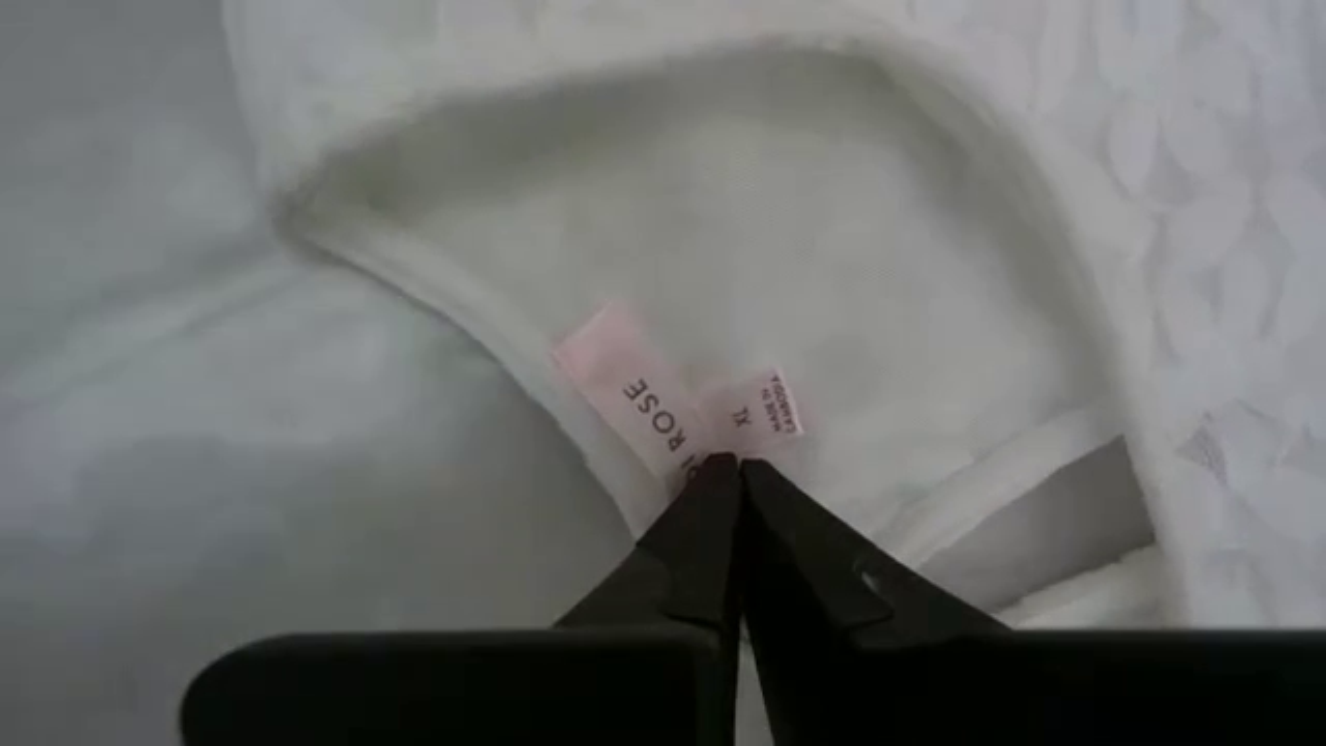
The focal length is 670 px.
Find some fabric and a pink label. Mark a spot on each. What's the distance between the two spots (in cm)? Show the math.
Fabric: pixel (891, 210), depth ≈ 11.1 cm
Pink label: pixel (632, 386), depth ≈ 10.4 cm
Gap across the image ≈ 5.2 cm
Depth gap = 11.1 - 10.4 = 0.7 cm
Distance = √(gap across the image² + depth gap²) = √(5.2² + 0.7²) = 5.2 cm
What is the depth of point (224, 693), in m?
0.036
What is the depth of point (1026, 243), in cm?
11.3
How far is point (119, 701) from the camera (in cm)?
9.7
